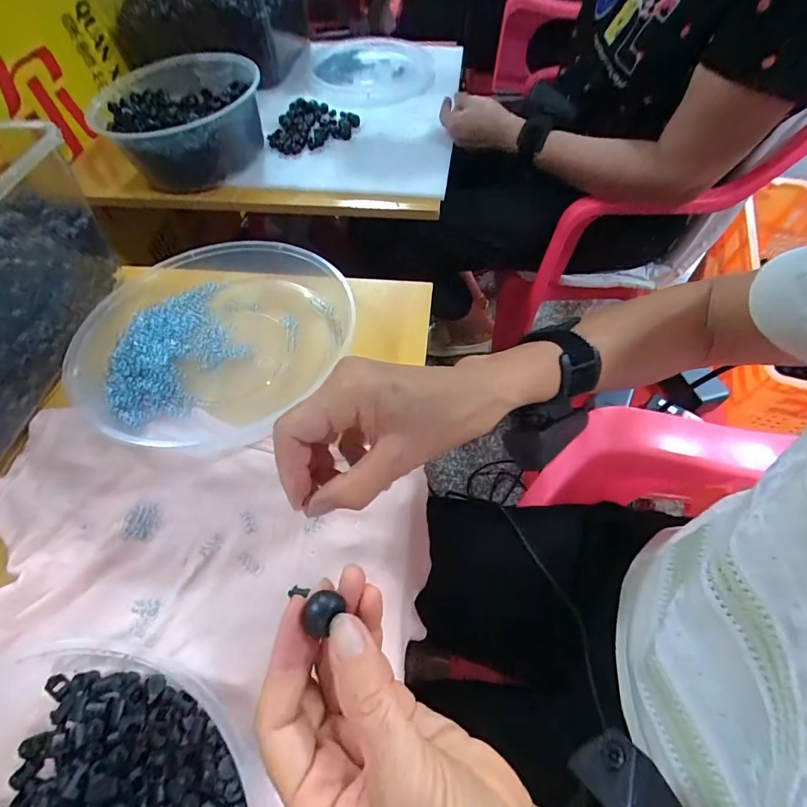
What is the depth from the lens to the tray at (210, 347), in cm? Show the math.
Edges: (67, 347), (349, 347)
Actual size across the view ~ 25.6 cm
Size in the image = 349 - 67 = 282 px
Focal length ~ 410 px
Depth = focal length * actual size / size in the image = 410 * 25.6 / 282 = 37.2 cm
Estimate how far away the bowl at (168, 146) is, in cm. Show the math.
Edges: (87, 121), (261, 121)
Actual size across the view ~ 26.4 cm
Size in the image = 261 - 87 = 174 px
Depth = focal length * actual size / size in the image = 410 * 26.4 / 174 = 62.2 cm
